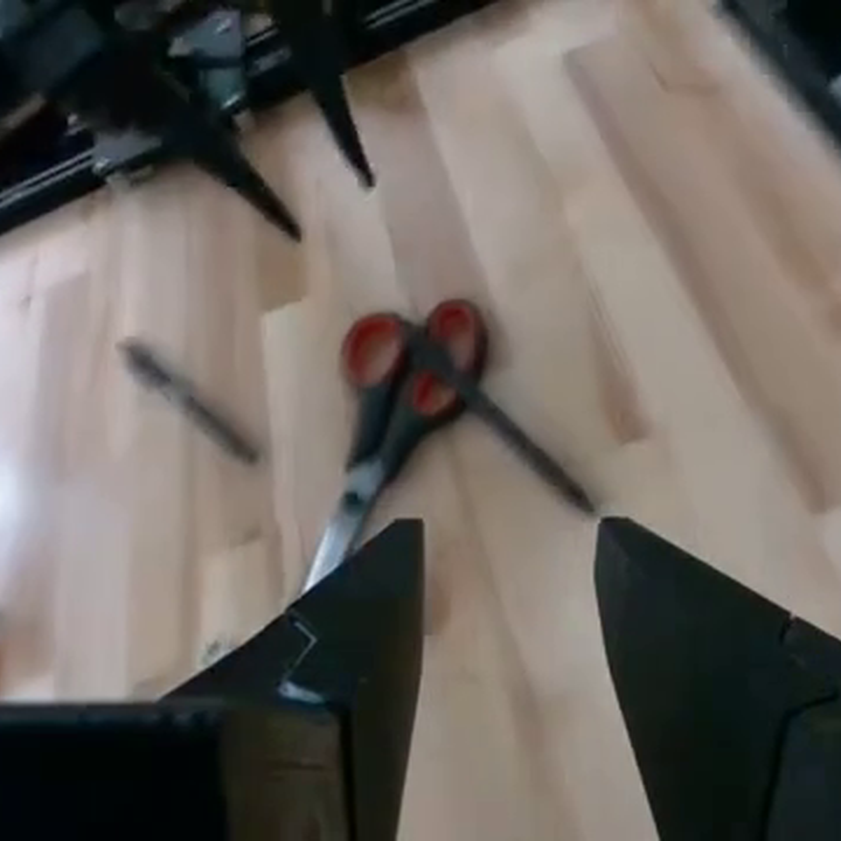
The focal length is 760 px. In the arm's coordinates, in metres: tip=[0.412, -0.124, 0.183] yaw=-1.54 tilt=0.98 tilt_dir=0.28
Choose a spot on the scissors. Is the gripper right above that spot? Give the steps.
Scissors: at (398, 402)
Going straight down, the gripper lands at: (676, 774)
Gap right in the picture ~ -0.106 m
Gap up in the picture ~ 0.172 m
Picture right, in the arm's axes = (cos(yaw), sin(yaw)) = (cos(-1.54), sin(-1.54)) = (0.031, -1.000)
Picture up, in the arm's axes = (-sin(yaw), cos(yaw)) = (1.000, 0.031)
Move = gap right * picture right + gap up * picture up = -0.106 * (0.031, -1.000) + 0.172 * (1.000, 0.031) = (0.169, 0.111) m
Goal = tip + move = (0.412, -0.124) + (0.169, 0.111) = (0.581, -0.013) m
Distance to move = sqrt(0.169**2 + 0.111**2) = 0.202 m
Lined up (within 0.02 m)? 0.202 >= 0.02, so no
